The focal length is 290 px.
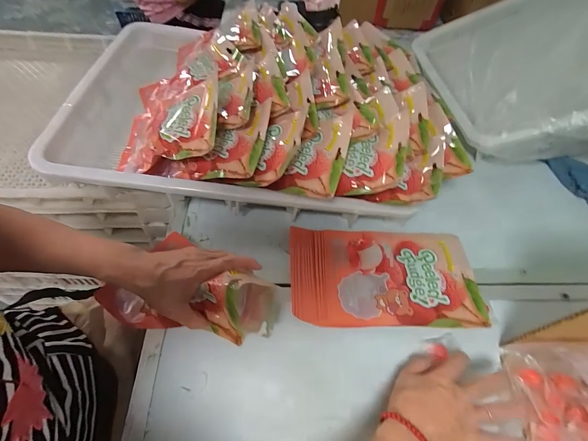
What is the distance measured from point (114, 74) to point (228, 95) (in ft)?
0.998

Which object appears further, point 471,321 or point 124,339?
point 124,339

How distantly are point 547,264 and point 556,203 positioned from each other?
0.154 metres

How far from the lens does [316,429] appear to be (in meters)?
0.340

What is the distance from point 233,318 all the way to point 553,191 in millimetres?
694

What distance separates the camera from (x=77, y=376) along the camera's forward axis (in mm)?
358

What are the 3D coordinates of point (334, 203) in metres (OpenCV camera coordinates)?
(0.062, -0.025, 0.453)

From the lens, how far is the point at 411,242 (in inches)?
19.30

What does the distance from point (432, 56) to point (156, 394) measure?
1.088 m

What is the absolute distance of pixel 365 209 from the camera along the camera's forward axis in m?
0.462

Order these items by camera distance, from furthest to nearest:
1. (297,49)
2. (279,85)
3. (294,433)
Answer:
(297,49), (279,85), (294,433)

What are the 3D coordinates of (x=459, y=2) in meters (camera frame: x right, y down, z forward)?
(0.535, -0.706, 0.984)

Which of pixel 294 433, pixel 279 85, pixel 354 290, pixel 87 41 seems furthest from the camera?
pixel 87 41

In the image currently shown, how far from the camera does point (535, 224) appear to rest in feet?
1.869

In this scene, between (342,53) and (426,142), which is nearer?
(426,142)

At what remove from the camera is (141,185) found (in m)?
0.430

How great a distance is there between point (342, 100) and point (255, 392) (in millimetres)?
467

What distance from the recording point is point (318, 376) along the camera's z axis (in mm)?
376

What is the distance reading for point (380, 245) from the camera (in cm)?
48.0

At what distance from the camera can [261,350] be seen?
1.275 feet

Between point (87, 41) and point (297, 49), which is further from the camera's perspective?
point (87, 41)

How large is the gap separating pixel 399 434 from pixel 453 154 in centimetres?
42.9

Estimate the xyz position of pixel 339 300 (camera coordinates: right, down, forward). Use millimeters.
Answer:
(66, 117, 419)
